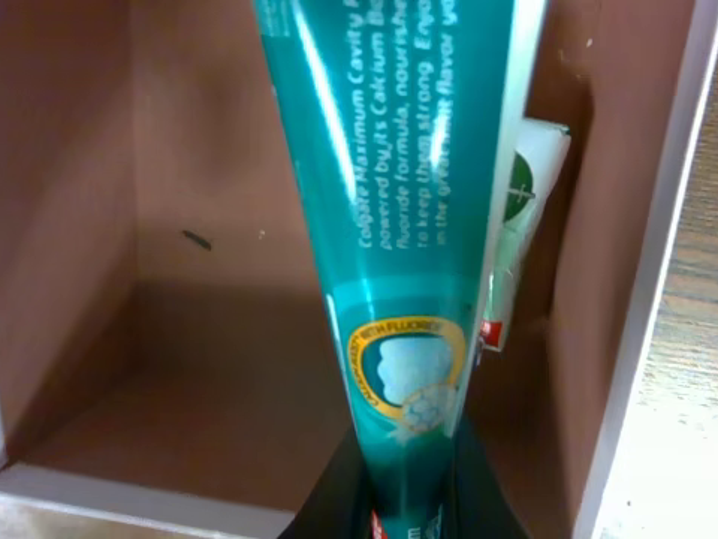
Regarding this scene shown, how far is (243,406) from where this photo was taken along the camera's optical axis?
8.92 inches

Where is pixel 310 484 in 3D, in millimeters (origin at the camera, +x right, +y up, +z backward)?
(-18, -79, -179)

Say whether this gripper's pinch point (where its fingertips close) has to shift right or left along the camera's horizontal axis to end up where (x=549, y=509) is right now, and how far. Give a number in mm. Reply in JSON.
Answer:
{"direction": "right", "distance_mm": 59}

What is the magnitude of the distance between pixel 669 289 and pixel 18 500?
25.0cm

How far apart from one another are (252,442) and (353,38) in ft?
0.608

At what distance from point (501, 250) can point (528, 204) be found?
0.063 ft

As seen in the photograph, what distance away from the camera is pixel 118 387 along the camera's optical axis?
0.228 meters

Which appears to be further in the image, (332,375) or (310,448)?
(332,375)

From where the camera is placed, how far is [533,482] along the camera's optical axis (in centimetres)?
17.8

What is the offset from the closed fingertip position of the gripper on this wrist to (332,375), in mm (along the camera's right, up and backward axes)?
(-17, -15, -137)

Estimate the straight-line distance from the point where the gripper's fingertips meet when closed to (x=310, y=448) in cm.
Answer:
11.7

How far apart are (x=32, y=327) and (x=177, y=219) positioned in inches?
2.91

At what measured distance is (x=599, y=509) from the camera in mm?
132

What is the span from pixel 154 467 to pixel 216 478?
22 mm

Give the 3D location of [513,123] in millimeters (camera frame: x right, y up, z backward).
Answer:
(17, 16, -53)

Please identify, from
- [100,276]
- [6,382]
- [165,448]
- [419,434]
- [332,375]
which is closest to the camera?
[419,434]

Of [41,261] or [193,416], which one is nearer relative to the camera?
[41,261]

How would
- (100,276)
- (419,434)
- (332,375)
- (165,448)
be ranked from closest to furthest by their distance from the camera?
1. (419,434)
2. (165,448)
3. (100,276)
4. (332,375)

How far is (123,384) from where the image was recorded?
0.758 ft

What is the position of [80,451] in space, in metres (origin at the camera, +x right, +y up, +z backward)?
(-0.102, -0.066, -0.182)

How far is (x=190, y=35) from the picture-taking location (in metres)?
0.206

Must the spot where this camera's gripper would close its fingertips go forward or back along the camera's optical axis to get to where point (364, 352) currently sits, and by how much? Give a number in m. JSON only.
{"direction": "back", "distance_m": 0.030}

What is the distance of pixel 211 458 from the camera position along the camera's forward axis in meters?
0.188

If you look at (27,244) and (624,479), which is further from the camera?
(624,479)

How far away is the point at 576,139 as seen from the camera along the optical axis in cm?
18.8

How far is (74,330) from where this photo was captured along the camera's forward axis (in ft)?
0.649

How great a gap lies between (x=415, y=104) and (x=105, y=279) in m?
0.202
